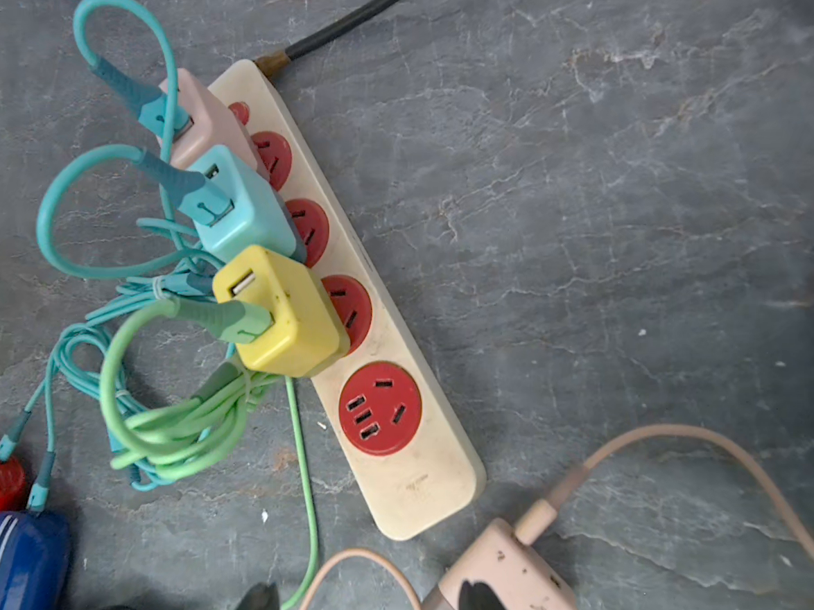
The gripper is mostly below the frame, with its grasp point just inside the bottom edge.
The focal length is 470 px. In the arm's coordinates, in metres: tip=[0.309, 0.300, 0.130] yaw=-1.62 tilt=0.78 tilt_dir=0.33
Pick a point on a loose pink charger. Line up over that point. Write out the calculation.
Loose pink charger: pixel (516, 574)
Spot straight below the gripper: (464, 533)
Offset right in the image ≈ 0.022 m
Offset up in the image ≈ -0.009 m
Image right, in the arm's axes = (cos(yaw), sin(yaw)) = (cos(-1.62), sin(-1.62)) = (-0.049, -0.999)
Image up, in the arm's axes = (-sin(yaw), cos(yaw)) = (0.999, -0.049)
Move = offset right × image right + offset up × image up = 0.022 × (-0.049, -0.999) + (-0.009) × (0.999, -0.049) = (-0.010, -0.022) m
New position = tip + move = (0.309, 0.300) + (-0.010, -0.022) = (0.299, 0.278) m
Distance to move = √((-0.010)² + (-0.022)²) = 0.024 m
Lined up before the move (within 0.02 m)? 0.024 ≥ 0.02, so no
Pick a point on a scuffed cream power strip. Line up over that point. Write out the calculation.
Scuffed cream power strip: pixel (419, 482)
Spot straight below the gripper: (464, 533)
Offset right in the image ≈ -0.013 m
Offset up in the image ≈ 0.020 m
Image right, in the arm's axes = (cos(yaw), sin(yaw)) = (cos(-1.62), sin(-1.62)) = (-0.049, -0.999)
Image up, in the arm's axes = (-sin(yaw), cos(yaw)) = (0.999, -0.049)
Move = offset right × image right + offset up × image up = -0.013 × (-0.049, -0.999) + 0.020 × (0.999, -0.049) = (0.021, 0.012) m
New position = tip + move = (0.309, 0.300) + (0.021, 0.012) = (0.330, 0.312) m
Distance to move = √(0.021² + 0.012²) = 0.024 m
Lined up before the move (within 0.02 m)? 0.024 ≥ 0.02, so no
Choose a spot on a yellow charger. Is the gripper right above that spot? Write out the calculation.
Yellow charger: pixel (287, 319)
Spot straight below the gripper: (464, 533)
Offset right in the image ≈ -0.045 m
Offset up in the image ≈ 0.072 m
Image right, in the arm's axes = (cos(yaw), sin(yaw)) = (cos(-1.62), sin(-1.62)) = (-0.049, -0.999)
Image up, in the arm's axes = (-sin(yaw), cos(yaw)) = (0.999, -0.049)
Move = offset right × image right + offset up × image up = -0.045 × (-0.049, -0.999) + 0.072 × (0.999, -0.049) = (0.074, 0.041) m
New position = tip + move = (0.309, 0.300) + (0.074, 0.041) = (0.383, 0.341) m
Distance to move = √(0.074² + 0.041²) = 0.085 m
Lined up (within 0.02 m)? 0.085 ≥ 0.02, so no
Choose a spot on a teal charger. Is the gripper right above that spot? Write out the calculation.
Teal charger: pixel (246, 215)
Spot straight below the gripper: (464, 533)
Offset right in the image ≈ -0.064 m
Offset up in the image ≈ 0.112 m
Image right, in the arm's axes = (cos(yaw), sin(yaw)) = (cos(-1.62), sin(-1.62)) = (-0.049, -0.999)
Image up, in the arm's axes = (-sin(yaw), cos(yaw)) = (0.999, -0.049)
Move = offset right × image right + offset up × image up = -0.064 × (-0.049, -0.999) + 0.112 × (0.999, -0.049) = (0.115, 0.058) m
New position = tip + move = (0.309, 0.300) + (0.115, 0.058) = (0.424, 0.358) m
Distance to move = √(0.115² + 0.058²) = 0.129 m
Lined up (within 0.02 m)? 0.129 ≥ 0.02, so no
